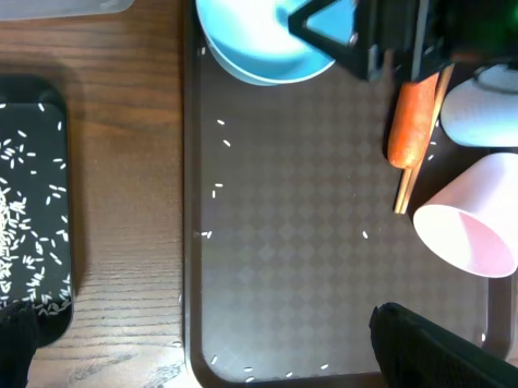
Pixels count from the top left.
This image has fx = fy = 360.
gripper lateral delta to the carrot: 166 mm to the right
fingertip distance (the small light blue dish near column 266, row 58): 250 mm
gripper lateral delta to the cup near column 465, row 210: 188 mm to the right
